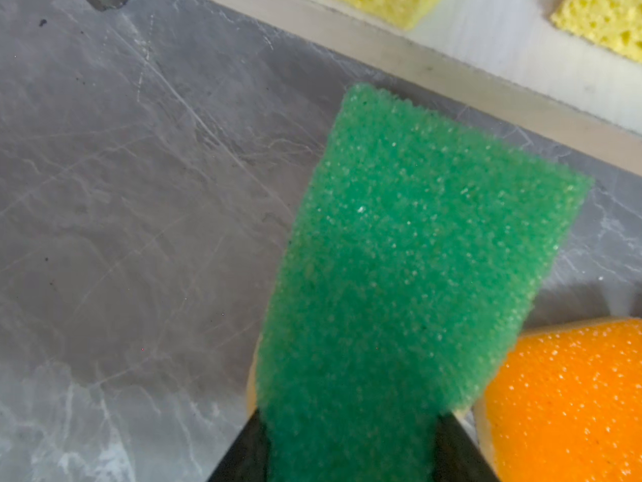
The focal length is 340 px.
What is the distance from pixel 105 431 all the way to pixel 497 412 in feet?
0.50

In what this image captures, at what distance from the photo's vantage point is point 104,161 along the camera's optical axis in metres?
0.16

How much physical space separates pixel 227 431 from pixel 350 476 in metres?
0.08

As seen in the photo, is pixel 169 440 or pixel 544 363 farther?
pixel 169 440

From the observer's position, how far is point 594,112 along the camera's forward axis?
0.09 meters

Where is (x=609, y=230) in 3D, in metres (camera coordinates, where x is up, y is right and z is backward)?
(0.004, 0.131, -0.143)

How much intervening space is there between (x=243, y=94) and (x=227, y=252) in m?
0.07

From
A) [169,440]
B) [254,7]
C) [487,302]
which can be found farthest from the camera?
[169,440]

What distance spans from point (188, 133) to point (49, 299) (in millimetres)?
86

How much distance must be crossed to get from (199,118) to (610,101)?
0.15 metres

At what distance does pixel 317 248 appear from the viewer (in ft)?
0.29

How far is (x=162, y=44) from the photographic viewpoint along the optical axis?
0.16m

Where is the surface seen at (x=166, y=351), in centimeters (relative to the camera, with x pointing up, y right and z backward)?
(-4.2, -6.3, -14.9)

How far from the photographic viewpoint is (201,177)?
0.16 meters

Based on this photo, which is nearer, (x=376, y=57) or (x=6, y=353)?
(x=376, y=57)

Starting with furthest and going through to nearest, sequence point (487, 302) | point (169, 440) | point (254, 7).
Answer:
point (169, 440)
point (254, 7)
point (487, 302)

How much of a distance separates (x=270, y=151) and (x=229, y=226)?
0.04 meters

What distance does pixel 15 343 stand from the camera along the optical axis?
152 millimetres

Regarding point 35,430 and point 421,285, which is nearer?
point 421,285

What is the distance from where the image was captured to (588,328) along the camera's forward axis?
4.86 inches

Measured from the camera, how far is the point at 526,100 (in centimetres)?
8.9

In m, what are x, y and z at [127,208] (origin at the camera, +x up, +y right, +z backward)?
(0.013, -0.083, -0.156)

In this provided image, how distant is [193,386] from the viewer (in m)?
0.15
